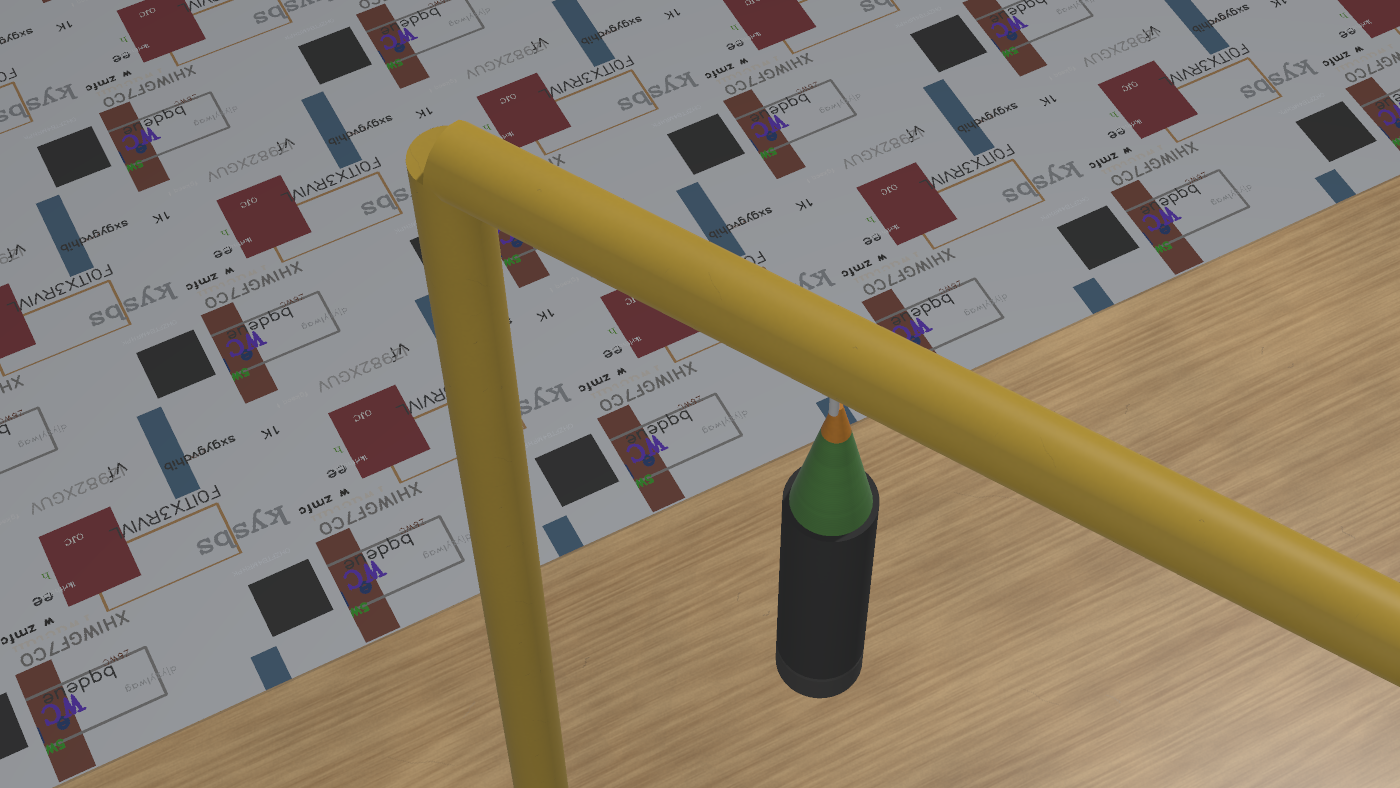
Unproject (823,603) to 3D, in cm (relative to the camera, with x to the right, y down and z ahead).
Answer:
(2.1, 3.5, 40.5)

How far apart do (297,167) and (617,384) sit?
346mm

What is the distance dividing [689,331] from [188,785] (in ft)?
3.714

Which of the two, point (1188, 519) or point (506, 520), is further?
point (506, 520)

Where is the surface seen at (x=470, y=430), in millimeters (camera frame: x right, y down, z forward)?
(-41, 6, 431)

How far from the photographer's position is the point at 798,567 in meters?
0.399

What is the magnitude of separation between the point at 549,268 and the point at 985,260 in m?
0.351

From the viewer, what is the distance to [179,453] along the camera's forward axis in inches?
73.34

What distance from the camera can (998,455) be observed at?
1.123ft

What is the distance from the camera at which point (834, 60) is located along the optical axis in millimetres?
2075

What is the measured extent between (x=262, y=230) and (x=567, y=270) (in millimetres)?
253

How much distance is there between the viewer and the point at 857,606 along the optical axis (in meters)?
0.410

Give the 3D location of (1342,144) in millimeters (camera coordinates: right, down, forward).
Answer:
(534, -208, 2021)

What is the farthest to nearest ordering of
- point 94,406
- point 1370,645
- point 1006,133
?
point 1006,133 > point 94,406 > point 1370,645

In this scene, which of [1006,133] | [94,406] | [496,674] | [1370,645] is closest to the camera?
[1370,645]

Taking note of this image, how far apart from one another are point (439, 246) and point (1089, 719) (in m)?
0.493

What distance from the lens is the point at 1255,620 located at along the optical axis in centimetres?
84.8

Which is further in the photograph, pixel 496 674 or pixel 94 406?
pixel 94 406

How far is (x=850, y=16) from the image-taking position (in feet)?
6.896

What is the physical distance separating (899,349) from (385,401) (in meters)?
1.563

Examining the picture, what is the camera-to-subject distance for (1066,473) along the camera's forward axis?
0.338 meters

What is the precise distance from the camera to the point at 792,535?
1.287 ft
